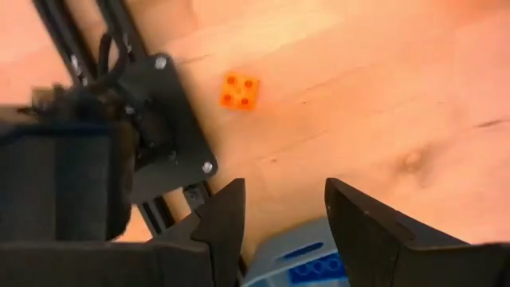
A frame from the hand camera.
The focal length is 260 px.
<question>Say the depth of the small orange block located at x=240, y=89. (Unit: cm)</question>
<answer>25.2 centimeters.</answer>
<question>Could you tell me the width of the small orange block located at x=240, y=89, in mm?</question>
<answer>37 millimeters.</answer>
